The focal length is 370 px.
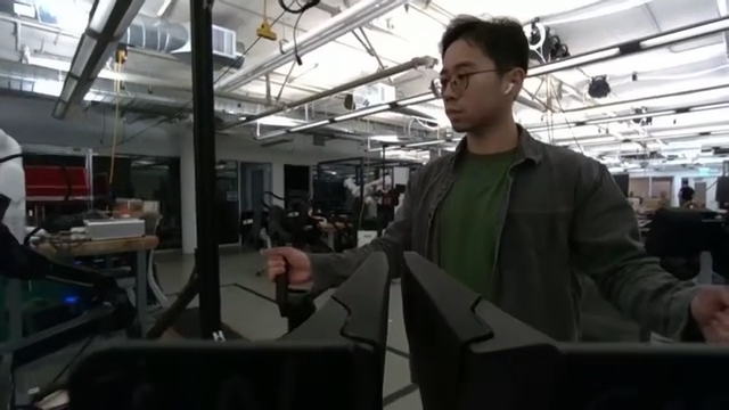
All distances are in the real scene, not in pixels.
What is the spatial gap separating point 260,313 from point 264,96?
3031mm

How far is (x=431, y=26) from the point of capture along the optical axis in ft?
12.31

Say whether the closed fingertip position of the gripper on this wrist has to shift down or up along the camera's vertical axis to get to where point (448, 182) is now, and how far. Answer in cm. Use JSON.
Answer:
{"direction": "up", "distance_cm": 7.6}

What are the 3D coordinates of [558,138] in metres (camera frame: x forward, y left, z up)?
(5.143, -2.686, 0.985)

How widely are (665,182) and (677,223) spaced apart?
2525 millimetres

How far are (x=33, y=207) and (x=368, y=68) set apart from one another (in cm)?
370.4

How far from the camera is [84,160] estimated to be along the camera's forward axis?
3.62 m

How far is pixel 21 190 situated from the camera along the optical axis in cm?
184.6

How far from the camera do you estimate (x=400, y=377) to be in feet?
8.29

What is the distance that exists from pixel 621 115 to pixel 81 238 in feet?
19.87

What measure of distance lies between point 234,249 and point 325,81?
296.2 cm

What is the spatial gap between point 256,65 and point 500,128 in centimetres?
390.1

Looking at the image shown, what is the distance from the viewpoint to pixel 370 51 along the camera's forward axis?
4102 millimetres

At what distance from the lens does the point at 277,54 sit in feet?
12.70

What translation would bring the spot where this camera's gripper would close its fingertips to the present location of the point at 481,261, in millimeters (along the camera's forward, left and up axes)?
(620, -216, -85)

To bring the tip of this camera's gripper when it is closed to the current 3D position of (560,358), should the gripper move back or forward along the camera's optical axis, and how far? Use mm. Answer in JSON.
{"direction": "back", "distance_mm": 74}

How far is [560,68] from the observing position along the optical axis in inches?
129.67

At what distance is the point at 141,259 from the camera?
2245 millimetres

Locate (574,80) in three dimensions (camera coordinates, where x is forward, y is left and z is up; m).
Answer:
(5.058, -2.869, 1.774)

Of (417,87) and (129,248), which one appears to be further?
(417,87)

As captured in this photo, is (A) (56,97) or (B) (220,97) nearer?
(A) (56,97)

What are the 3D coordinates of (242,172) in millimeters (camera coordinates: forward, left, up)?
(5580, 1890, 546)

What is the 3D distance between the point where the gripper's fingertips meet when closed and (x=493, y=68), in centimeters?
72.4

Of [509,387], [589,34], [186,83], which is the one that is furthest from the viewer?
[186,83]

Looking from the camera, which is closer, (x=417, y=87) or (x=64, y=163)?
(x=64, y=163)

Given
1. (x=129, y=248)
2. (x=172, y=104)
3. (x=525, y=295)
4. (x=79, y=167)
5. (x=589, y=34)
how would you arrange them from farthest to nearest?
(x=172, y=104), (x=589, y=34), (x=79, y=167), (x=129, y=248), (x=525, y=295)

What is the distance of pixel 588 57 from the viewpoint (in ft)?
10.22
